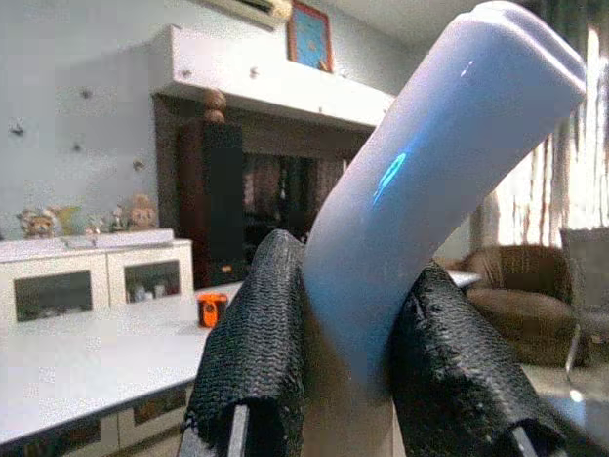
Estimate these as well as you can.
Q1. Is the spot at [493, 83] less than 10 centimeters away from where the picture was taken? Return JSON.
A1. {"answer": true}

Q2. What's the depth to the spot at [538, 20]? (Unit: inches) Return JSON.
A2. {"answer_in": 2.7}

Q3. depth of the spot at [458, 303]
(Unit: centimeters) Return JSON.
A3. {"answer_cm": 6.9}

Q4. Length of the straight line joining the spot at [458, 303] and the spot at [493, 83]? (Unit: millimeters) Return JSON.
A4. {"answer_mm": 37}

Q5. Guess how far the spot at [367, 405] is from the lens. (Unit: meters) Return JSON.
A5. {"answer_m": 0.077}

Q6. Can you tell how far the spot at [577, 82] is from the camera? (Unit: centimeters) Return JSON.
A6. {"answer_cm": 6.7}

